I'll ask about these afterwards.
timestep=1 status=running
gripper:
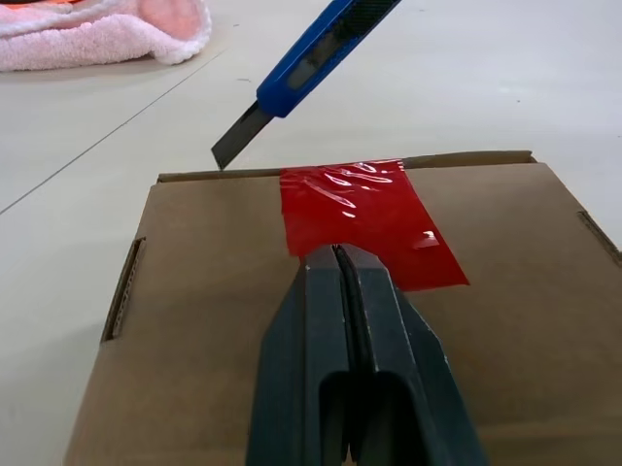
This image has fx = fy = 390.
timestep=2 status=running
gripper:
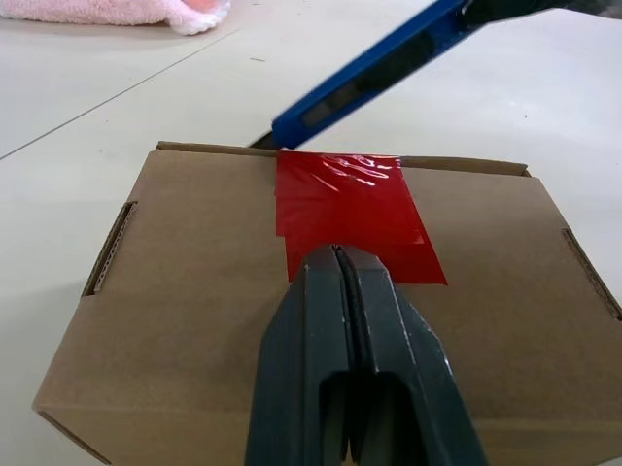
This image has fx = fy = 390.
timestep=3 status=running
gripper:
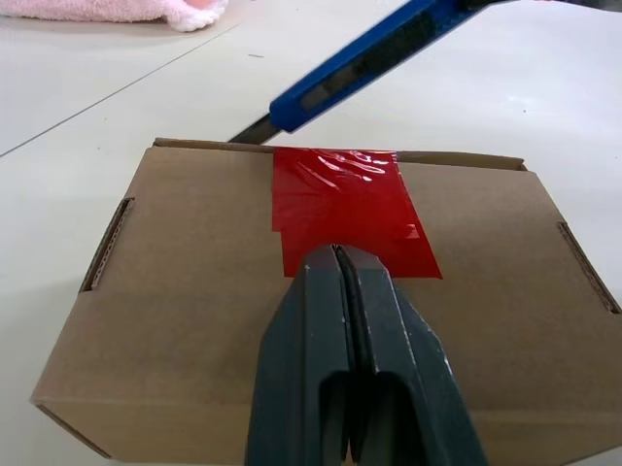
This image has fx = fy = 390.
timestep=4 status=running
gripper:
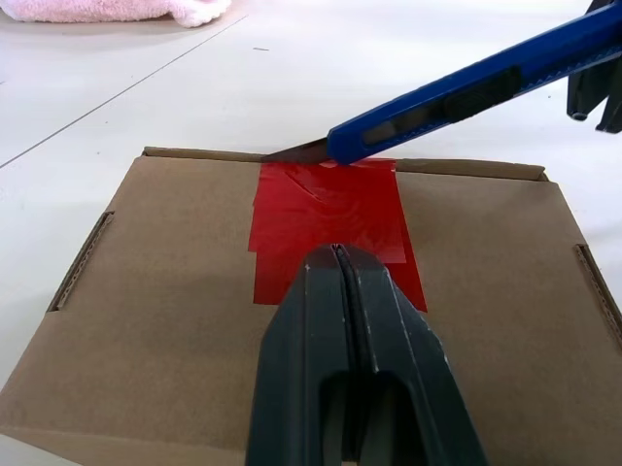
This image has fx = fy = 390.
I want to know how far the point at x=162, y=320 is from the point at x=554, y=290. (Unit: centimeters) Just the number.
10.3
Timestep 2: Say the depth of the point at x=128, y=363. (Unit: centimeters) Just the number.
8.2
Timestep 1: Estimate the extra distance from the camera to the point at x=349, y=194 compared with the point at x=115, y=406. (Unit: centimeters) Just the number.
4.9
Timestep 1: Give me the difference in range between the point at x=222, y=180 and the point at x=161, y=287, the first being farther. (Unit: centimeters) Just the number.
3.2
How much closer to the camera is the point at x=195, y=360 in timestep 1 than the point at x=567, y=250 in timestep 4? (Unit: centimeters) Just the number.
2.4
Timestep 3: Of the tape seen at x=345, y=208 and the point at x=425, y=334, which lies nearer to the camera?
point at x=425, y=334
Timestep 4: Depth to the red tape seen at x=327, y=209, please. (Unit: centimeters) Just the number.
12.0
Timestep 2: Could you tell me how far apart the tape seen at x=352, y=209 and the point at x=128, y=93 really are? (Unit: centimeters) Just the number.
21.8
